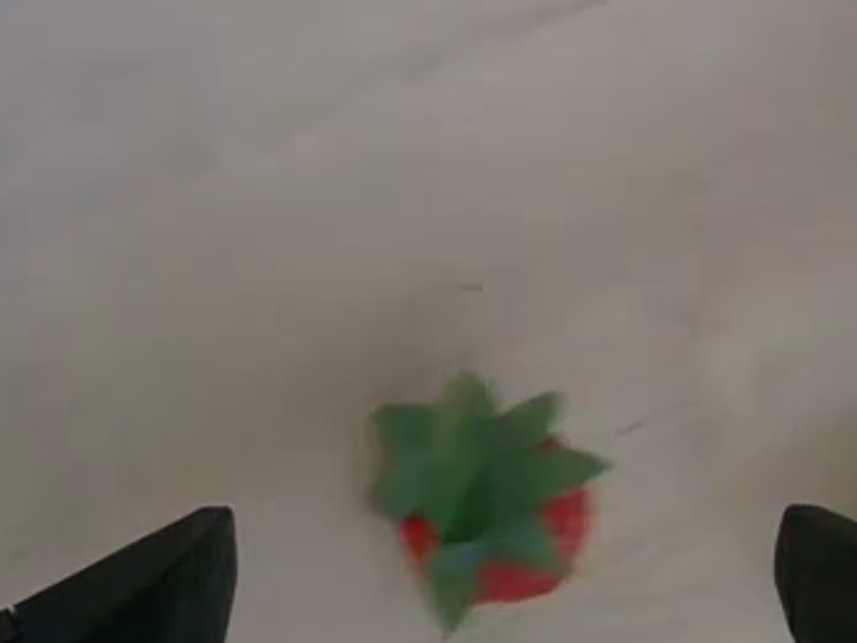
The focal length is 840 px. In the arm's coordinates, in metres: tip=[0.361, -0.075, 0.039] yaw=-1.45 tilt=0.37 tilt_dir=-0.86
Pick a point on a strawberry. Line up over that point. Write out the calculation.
Strawberry: at (483, 504)
Where the gripper would land: (395, 472)
Error right in the image ≈ 0.014 m
Error up in the image ≈ -0.005 m
Image right, in the arm's axes = (cos(yaw), sin(yaw)) = (cos(-1.45), sin(-1.45)) = (0.121, -0.993)
Image up, in the arm's axes = (-sin(yaw), cos(yaw)) = (0.993, 0.121)
Move = error right × image right + error up × image up = 0.014 × (0.121, -0.993) + (-0.005) × (0.993, 0.121) = (-0.003, -0.015) m
Target = tip + move = (0.361, -0.075) + (-0.003, -0.015) = (0.358, -0.090) m
Distance to move = √((-0.003)² + (-0.015)²) = 0.015 m
Lined up before the move (within 0.02 m)? 0.015 < 0.02, so yes
